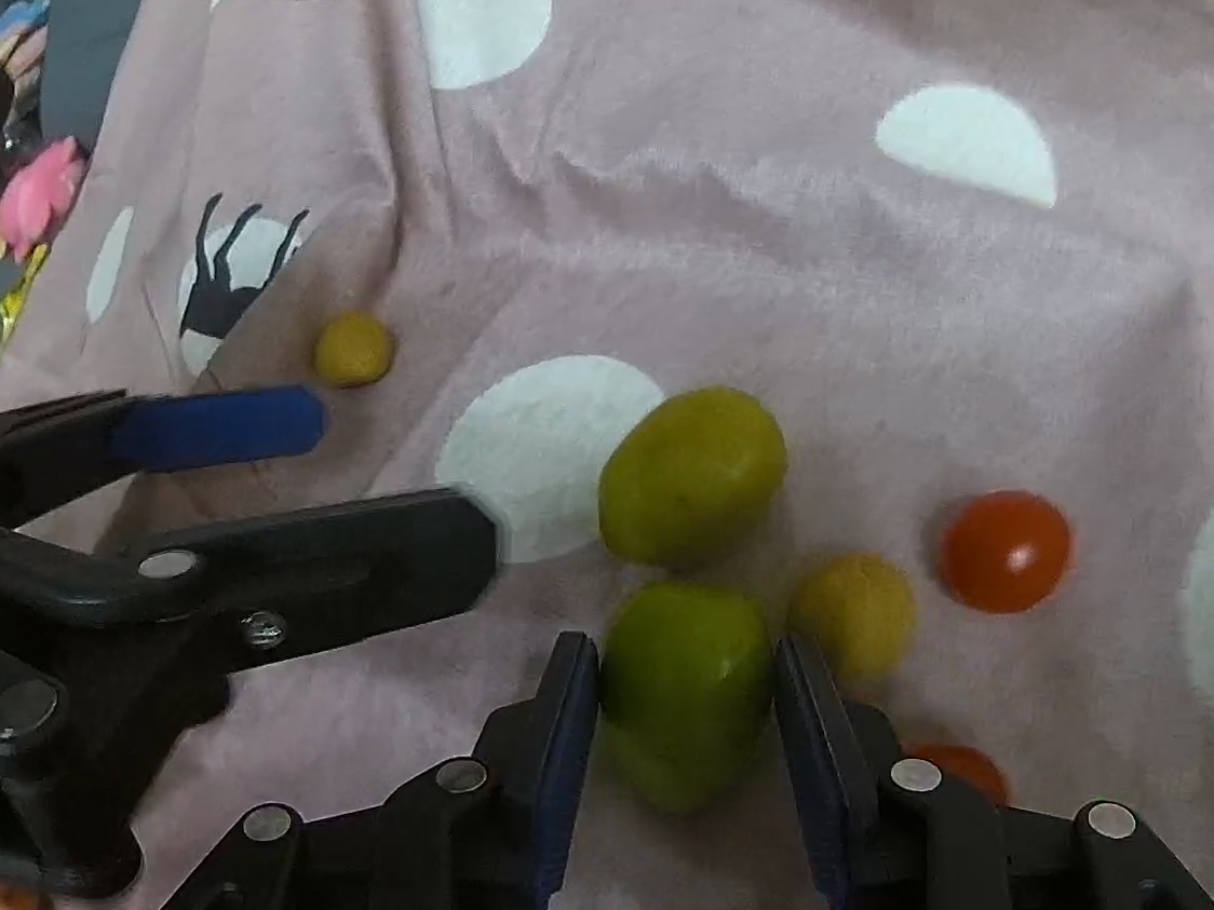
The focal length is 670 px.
If the image is cropped to the columns between its right edge and the green fruit at (700, 467)'s center, is the small red tomato at (1006, 546)'s center inside the crop?
(A) no
(B) yes
(B)
Sliding a ruler held flat across the picture from its bottom edge upward, which of the small yellow fruit at (352, 351) or the small red tomato at (1006, 546) does the ruler reach first?
(A) the small yellow fruit
(B) the small red tomato
(B)
Sweeping the small yellow fruit at (352, 351) farther from the green fruit at (700, 467): fingers go on which side of the small yellow fruit at (352, 351), right or left, in the camera view?
(A) right
(B) left
(A)
Which side of the small yellow fruit at (352, 351) is the small red tomato at (1006, 546) on, left or right?
(A) right
(B) left
(A)
Would it be a mistake to say the green fruit at (700, 467) is farther from the camera than the small yellow fruit at (352, 351)?
(A) no
(B) yes
(B)
For which would a laser rangefinder at the camera measure a longer light flight time: the small yellow fruit at (352, 351) or the small red tomato at (1006, 546)?
(A) the small red tomato
(B) the small yellow fruit
(B)
